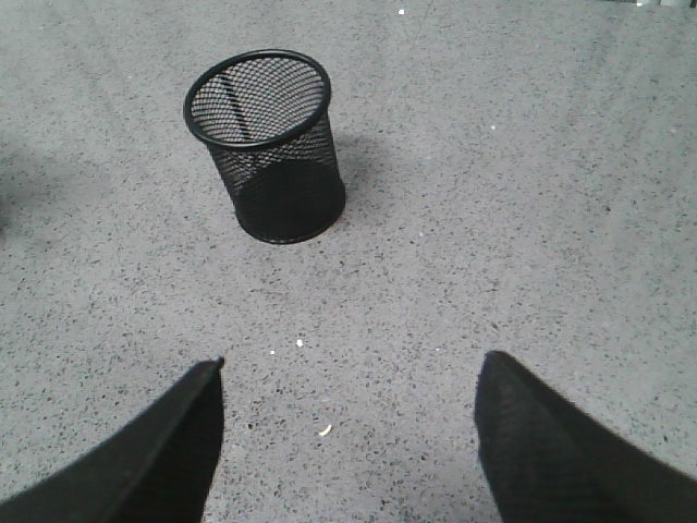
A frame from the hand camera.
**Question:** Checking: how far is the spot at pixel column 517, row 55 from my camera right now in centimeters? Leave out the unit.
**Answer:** 46.6

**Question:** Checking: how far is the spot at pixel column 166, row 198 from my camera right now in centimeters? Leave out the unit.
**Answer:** 41.0

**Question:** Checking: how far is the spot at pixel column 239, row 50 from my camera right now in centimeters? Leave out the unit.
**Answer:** 51.6

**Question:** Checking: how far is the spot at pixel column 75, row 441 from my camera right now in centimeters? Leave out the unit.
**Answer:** 30.5

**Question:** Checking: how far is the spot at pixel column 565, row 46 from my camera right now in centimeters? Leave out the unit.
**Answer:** 46.5

